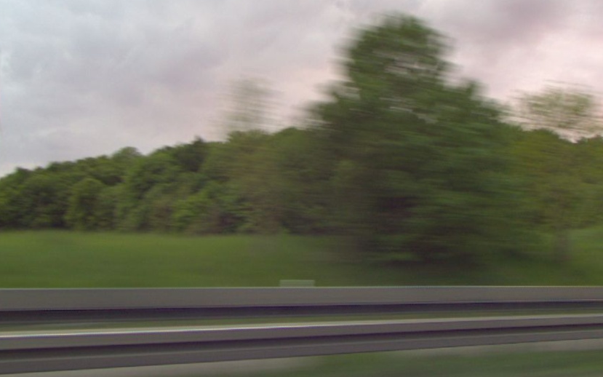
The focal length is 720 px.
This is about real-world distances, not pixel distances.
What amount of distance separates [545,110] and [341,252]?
12.9 m

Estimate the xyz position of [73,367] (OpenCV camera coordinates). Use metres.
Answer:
(-2.04, 1.53, 6.22)

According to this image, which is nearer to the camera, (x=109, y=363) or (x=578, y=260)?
(x=109, y=363)

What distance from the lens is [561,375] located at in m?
9.45

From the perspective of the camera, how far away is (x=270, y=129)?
31.3 metres

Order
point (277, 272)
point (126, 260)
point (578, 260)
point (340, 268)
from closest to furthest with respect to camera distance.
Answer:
point (126, 260) → point (277, 272) → point (340, 268) → point (578, 260)

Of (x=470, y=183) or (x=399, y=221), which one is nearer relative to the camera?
(x=470, y=183)

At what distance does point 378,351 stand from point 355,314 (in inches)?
89.4

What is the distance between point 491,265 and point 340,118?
1098 centimetres

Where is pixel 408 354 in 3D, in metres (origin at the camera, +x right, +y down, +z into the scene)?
(1.37, 2.05, 9.09)

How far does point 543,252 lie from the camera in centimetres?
3992

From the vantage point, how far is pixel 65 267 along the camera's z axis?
79.5 feet

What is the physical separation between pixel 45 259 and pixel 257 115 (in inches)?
432

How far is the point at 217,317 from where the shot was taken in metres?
7.50

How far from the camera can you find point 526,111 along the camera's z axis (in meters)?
40.5

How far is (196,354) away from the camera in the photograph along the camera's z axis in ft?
22.5

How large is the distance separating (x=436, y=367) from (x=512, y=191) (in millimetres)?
27897

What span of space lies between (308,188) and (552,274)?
13.2 metres

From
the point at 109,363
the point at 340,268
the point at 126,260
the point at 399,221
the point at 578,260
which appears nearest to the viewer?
the point at 109,363

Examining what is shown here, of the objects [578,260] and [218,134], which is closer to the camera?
[218,134]

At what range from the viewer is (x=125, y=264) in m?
25.7

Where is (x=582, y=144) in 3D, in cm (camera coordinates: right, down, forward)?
(1407, -208, 3665)

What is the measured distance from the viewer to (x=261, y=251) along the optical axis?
99.0 ft
